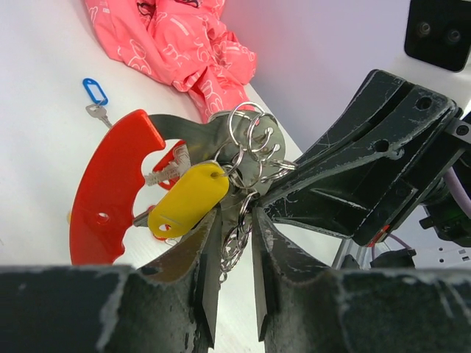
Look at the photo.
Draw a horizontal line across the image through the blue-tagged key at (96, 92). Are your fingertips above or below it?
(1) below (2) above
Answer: 1
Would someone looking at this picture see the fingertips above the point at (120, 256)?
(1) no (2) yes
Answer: 2
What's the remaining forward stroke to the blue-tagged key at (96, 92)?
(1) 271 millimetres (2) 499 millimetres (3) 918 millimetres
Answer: 1
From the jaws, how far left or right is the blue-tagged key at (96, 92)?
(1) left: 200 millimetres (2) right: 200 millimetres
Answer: 1
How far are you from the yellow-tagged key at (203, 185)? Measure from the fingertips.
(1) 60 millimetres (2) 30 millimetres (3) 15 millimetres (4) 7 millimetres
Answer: 2
